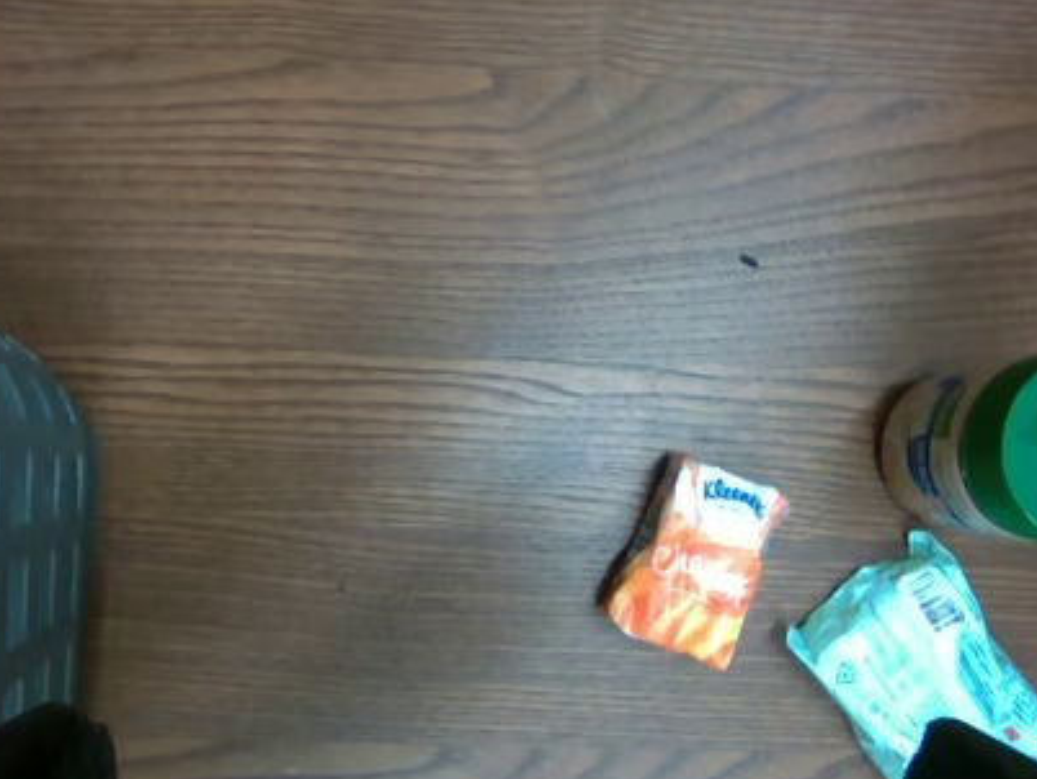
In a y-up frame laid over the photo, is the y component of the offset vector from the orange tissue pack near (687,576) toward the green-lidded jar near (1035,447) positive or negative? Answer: positive
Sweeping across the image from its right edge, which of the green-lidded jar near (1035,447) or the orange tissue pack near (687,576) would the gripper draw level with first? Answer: the green-lidded jar
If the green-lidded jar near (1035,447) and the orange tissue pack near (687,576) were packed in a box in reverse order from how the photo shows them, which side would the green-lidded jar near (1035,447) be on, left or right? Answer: left
